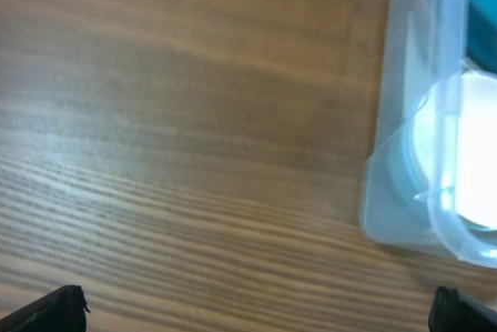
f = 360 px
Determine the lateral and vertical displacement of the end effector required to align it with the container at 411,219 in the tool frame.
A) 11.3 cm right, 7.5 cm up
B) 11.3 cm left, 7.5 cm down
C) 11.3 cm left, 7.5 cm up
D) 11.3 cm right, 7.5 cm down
D)
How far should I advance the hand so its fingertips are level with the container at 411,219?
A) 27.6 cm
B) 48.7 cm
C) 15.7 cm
C)
